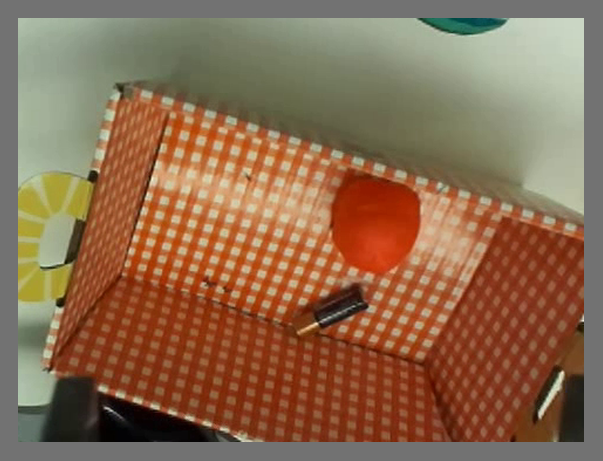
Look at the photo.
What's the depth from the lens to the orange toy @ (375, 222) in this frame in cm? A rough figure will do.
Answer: About 50 cm.
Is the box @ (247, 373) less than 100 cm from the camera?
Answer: yes
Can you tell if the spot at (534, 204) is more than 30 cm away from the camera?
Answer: yes
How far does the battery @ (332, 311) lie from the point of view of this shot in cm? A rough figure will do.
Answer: Roughly 56 cm.
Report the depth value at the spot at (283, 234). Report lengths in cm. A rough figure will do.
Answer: The depth is 55 cm.
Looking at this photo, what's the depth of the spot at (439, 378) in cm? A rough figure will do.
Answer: Roughly 57 cm.
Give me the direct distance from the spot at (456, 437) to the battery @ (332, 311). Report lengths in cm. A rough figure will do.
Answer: Straight line: 11 cm.
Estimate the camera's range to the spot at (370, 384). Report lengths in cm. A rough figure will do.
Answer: Maybe 56 cm.
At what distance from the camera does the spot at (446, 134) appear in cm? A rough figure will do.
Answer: 52 cm or so.
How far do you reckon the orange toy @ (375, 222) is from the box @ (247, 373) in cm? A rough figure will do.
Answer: About 12 cm, straight-line.
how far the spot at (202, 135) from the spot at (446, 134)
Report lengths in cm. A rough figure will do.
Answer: They're about 14 cm apart.
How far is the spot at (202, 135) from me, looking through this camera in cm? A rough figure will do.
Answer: Close to 52 cm.
